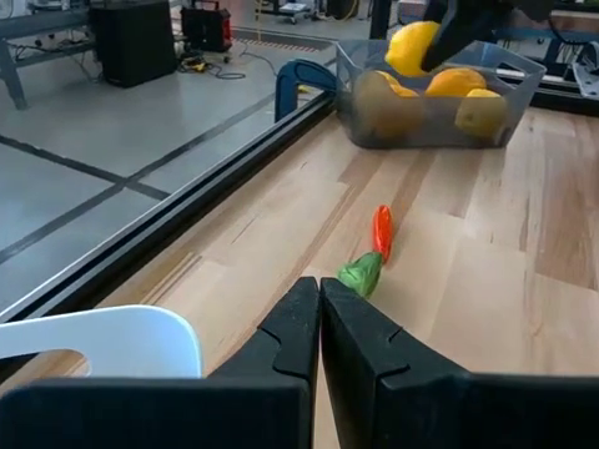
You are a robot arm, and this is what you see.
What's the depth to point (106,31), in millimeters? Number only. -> 3129
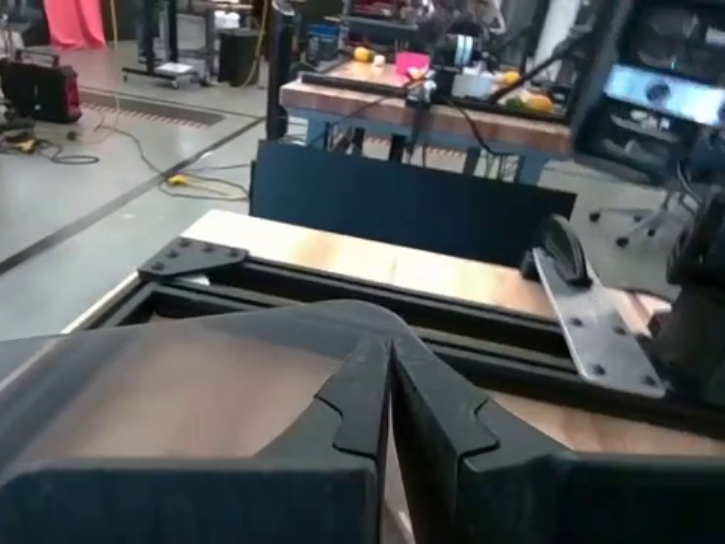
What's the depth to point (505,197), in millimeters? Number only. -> 1150
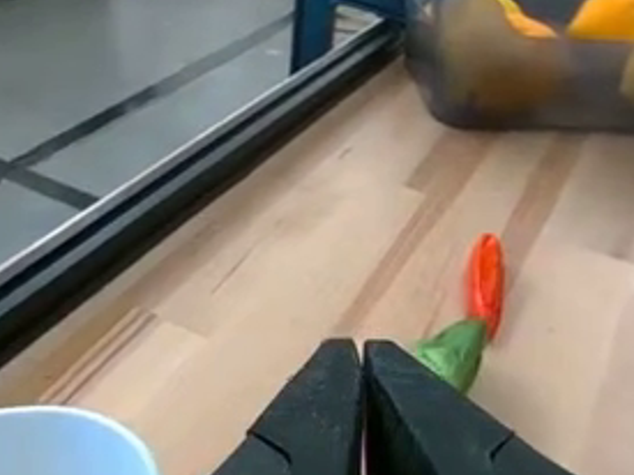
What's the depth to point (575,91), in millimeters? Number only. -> 426
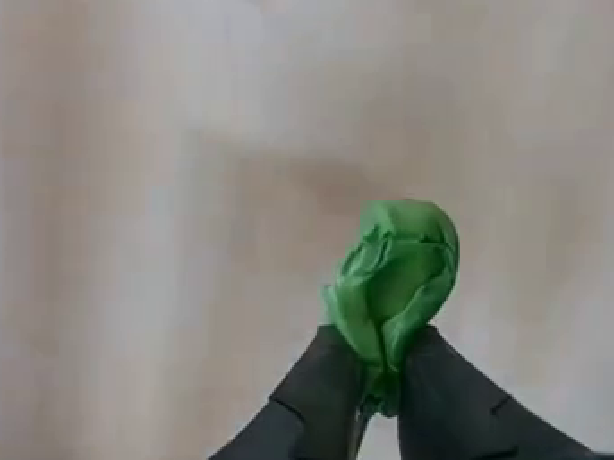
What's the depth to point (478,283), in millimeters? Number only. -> 153
